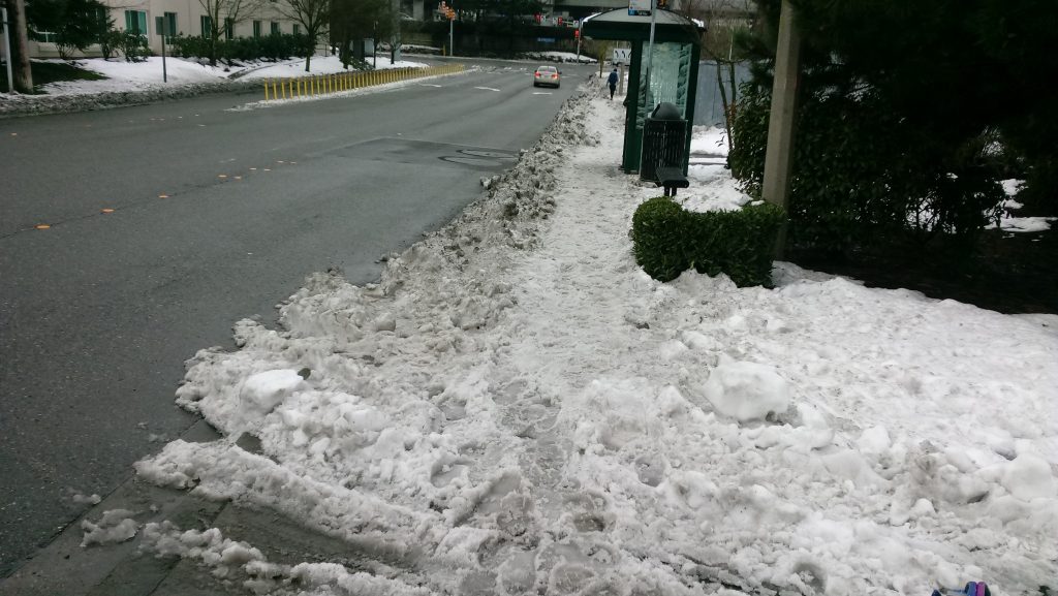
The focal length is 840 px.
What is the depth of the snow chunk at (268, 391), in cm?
491.8
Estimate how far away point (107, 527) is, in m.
3.770
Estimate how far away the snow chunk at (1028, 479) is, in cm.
412.9
